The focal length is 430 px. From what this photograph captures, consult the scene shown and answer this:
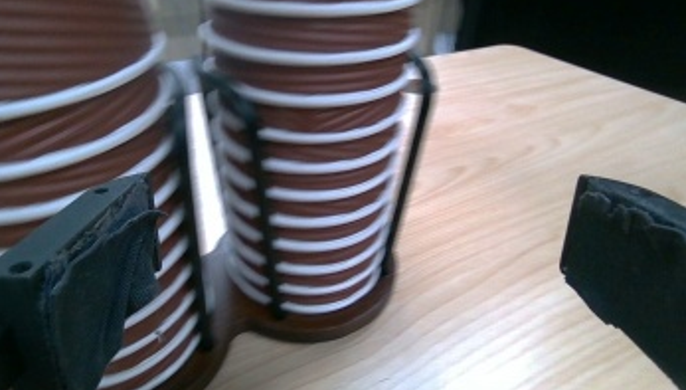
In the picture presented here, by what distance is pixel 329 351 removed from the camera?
0.707 ft

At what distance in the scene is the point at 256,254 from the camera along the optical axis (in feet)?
0.672

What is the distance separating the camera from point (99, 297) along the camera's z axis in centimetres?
6.8

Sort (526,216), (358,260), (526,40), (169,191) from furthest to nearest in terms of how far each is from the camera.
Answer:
(526,40)
(526,216)
(358,260)
(169,191)

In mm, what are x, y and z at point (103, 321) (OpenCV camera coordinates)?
(-40, 21, 70)

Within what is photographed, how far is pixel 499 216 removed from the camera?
1.026 ft

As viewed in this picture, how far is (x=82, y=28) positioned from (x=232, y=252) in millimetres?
136

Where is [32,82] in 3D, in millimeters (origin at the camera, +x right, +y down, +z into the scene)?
(-78, -28, 101)

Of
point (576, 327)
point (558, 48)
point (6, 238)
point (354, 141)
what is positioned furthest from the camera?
point (558, 48)

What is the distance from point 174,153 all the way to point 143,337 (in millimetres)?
74

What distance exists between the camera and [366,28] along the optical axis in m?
0.146

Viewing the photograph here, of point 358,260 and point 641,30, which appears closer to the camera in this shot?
point 358,260

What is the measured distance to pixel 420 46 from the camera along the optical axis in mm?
1975

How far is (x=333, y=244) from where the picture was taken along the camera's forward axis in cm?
19.4

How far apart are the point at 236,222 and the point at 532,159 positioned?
285 mm

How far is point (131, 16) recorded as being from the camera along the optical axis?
0.120 m

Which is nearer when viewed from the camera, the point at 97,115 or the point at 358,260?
the point at 97,115

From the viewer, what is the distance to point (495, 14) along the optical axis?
4.939 feet

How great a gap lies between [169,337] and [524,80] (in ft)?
1.712

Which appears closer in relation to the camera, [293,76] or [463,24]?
[293,76]

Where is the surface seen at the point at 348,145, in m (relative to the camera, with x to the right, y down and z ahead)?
(0.002, -0.019, 0.169)

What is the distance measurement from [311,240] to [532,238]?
0.174 m

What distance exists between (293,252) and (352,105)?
74 millimetres
